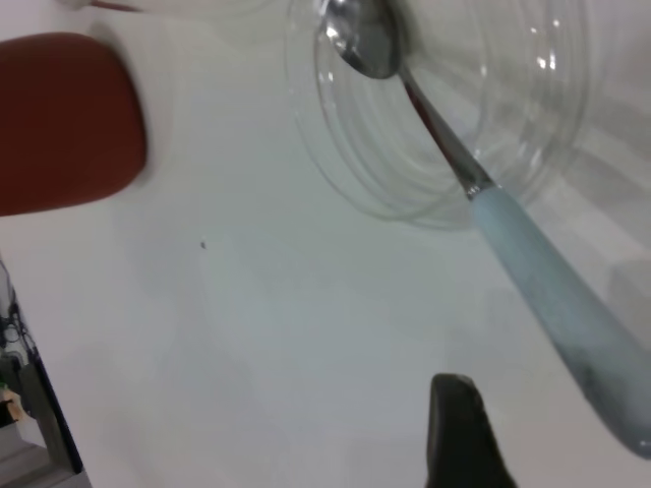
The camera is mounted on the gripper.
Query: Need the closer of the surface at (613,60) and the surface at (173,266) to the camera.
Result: The surface at (613,60)
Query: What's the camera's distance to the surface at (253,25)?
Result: Approx. 23.6 centimeters
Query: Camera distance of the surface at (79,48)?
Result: Approx. 32.8 centimeters
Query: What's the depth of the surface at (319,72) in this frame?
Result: Approx. 21.4 centimeters
